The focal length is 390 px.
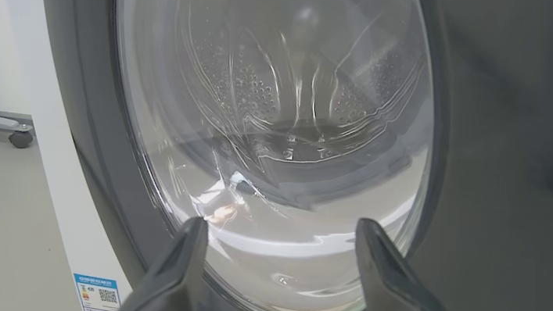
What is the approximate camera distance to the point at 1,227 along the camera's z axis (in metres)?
0.79

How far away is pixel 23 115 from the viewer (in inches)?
43.70

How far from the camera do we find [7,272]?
689 millimetres

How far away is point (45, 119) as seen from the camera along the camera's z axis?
412 mm

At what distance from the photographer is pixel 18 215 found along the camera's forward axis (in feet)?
2.73

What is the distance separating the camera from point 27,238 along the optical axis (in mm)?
772

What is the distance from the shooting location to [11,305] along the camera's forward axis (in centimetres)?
62.5

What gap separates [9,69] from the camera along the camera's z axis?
1.05 m
